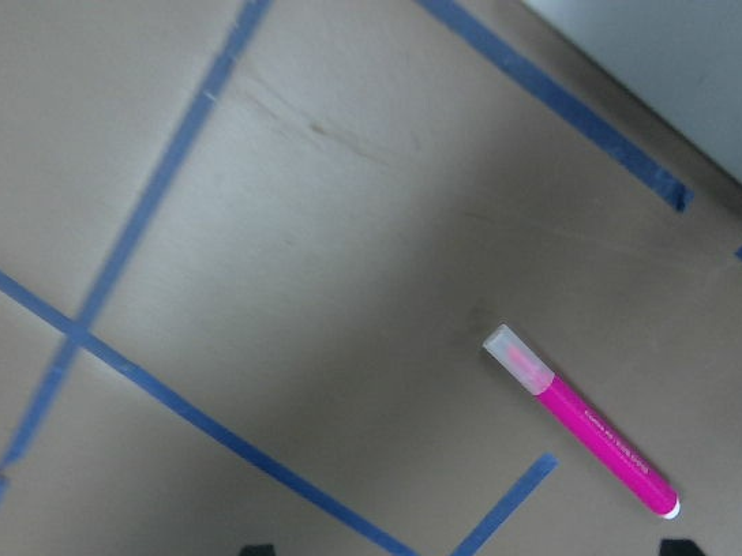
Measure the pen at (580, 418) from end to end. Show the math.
True size ≈ 13.7 cm
Edge pixels: (492, 333), (677, 513)
Size in the image = √((677 - 492)² + (513 - 333)²) = 258 px
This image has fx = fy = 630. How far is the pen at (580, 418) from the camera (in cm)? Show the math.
Distance from the camera = focal length × true size / size in the image = 630 × 13.7 / 258 = 33.5 cm
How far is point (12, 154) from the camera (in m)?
0.315
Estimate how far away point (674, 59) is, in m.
0.262
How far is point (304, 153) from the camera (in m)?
0.298
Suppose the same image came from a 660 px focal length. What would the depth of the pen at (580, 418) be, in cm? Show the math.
Distance from the camera = focal length × true size / size in the image = 660 × 13.7 / 258 = 35.0 cm
